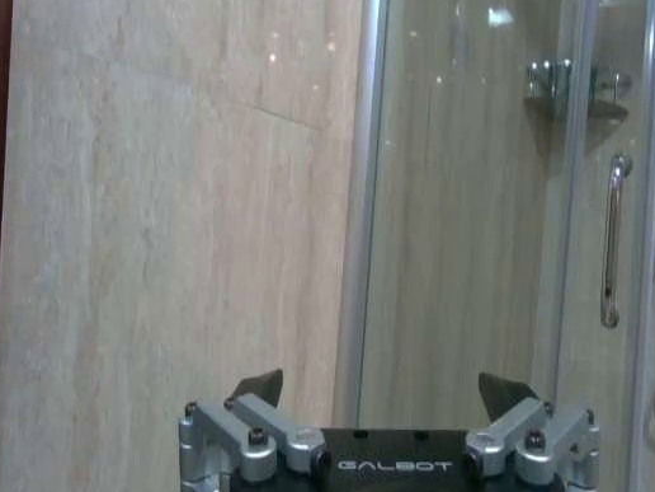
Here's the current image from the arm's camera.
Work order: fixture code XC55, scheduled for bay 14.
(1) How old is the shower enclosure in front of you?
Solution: I can't tell its age from this photo.
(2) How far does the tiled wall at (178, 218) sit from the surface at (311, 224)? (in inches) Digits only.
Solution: 8.8
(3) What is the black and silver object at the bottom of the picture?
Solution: A robot gripper
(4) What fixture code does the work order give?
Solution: XC55
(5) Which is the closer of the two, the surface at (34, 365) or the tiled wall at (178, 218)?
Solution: surface at (34, 365)
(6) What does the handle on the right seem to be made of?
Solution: Shiny, chrome-like metal
